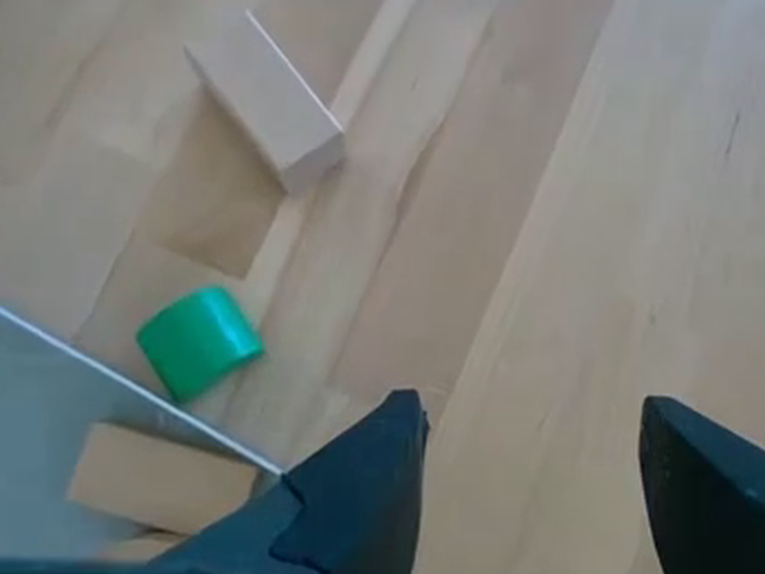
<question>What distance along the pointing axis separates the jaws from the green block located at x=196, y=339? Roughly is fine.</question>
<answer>15 centimetres</answer>
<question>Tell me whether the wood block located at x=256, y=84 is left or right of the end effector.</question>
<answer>left</answer>
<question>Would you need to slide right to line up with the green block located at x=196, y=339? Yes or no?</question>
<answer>no</answer>
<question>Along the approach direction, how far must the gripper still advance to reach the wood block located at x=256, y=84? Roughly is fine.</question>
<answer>19 centimetres</answer>
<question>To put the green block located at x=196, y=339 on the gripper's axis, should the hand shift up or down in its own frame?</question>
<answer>down</answer>
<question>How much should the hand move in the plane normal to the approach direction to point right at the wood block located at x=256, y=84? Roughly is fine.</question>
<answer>left by 9 centimetres, then up by 4 centimetres</answer>
